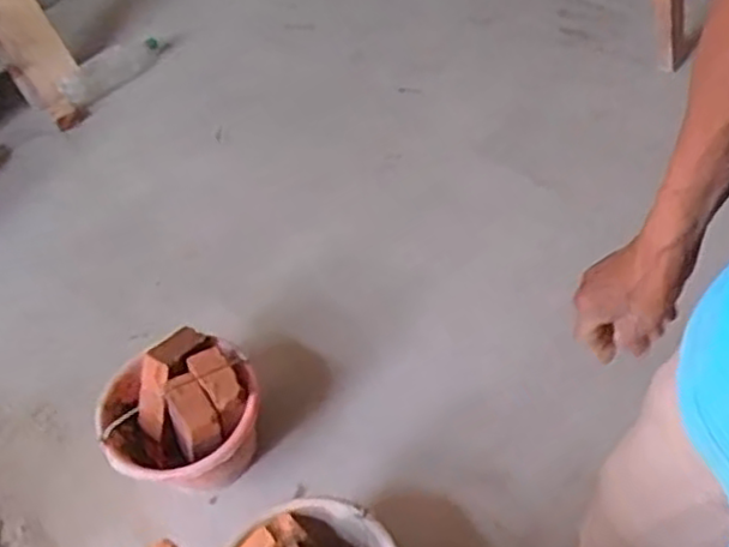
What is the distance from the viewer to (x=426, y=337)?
140.2cm

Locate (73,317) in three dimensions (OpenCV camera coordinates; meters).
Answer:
(-0.507, 0.076, 1.437)

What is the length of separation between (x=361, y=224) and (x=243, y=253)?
238 millimetres

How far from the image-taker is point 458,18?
1.859m

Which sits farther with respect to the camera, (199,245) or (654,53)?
(654,53)

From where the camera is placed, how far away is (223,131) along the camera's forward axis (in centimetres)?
176.6

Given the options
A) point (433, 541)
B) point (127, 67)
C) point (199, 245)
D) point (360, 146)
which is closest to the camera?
point (433, 541)

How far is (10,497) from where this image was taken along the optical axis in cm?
128.9

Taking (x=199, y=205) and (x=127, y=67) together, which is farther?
(x=127, y=67)

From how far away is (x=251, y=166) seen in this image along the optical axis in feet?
5.533

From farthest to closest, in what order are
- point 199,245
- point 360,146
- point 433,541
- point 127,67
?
point 127,67 > point 360,146 > point 199,245 > point 433,541

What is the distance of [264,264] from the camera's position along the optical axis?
1.487m

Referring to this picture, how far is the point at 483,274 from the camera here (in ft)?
4.900

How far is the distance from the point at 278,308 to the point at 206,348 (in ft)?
0.877

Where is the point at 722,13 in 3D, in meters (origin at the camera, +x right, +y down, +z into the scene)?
(0.197, -0.143, 0.436)

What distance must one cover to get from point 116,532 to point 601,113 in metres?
1.204

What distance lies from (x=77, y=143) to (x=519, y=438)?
1.164 metres

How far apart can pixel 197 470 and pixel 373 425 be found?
30.1cm

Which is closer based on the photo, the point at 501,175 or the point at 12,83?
the point at 501,175

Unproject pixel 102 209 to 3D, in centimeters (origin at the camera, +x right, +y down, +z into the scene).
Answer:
(-50.8, -12.5, 159.6)

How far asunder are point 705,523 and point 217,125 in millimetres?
1452

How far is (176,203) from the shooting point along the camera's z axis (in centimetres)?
160.6

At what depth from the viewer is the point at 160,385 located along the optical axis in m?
1.192
